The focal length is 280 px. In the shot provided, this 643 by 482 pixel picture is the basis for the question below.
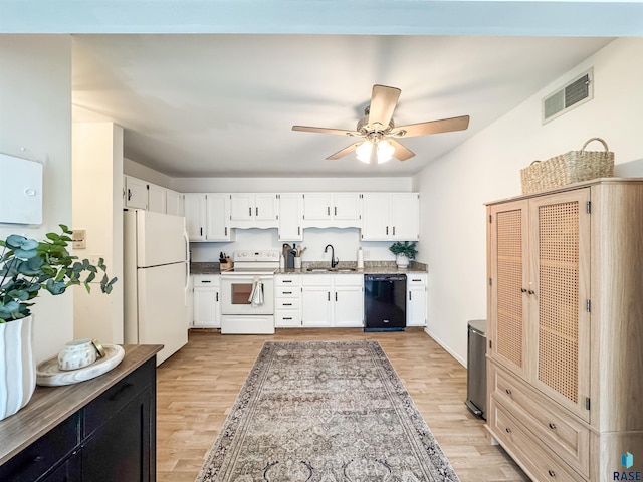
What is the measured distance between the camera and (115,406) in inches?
43.8

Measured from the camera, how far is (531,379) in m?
1.56

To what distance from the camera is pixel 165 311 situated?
10.1 feet

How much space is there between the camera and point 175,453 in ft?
6.18

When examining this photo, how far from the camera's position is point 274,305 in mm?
4238

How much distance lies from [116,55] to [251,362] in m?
3.01

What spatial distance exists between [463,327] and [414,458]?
172 cm

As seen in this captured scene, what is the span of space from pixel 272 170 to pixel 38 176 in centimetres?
323

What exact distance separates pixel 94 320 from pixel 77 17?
7.91 ft

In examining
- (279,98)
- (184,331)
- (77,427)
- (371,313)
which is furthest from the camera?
(371,313)

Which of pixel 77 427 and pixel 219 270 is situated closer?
pixel 77 427

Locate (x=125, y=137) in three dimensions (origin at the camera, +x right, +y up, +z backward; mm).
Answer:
(-2008, 1063, -2879)

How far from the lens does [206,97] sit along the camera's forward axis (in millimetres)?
2113

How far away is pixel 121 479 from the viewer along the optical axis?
3.77 feet

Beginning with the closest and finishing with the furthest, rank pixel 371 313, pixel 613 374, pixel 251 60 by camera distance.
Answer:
pixel 613 374
pixel 251 60
pixel 371 313

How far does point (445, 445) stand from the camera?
1942 mm

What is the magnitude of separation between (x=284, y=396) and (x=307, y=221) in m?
2.66

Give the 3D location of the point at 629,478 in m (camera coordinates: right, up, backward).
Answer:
(1.33, -1.03, -1.22)

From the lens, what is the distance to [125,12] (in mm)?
811

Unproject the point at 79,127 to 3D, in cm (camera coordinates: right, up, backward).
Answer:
(-212, 100, -247)

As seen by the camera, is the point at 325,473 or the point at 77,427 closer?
the point at 77,427

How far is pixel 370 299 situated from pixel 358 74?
3176 millimetres
